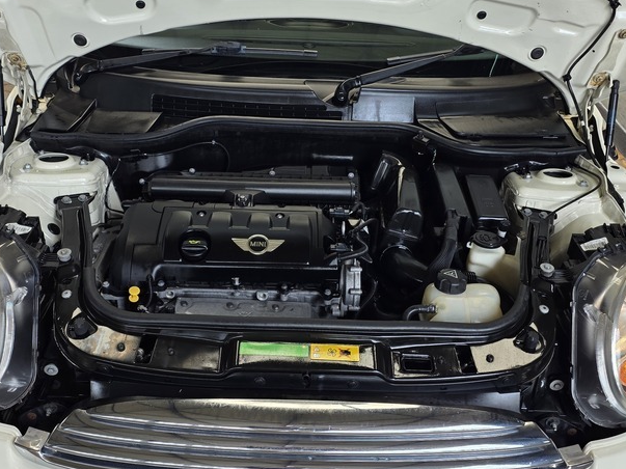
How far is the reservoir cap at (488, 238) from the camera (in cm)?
152.2
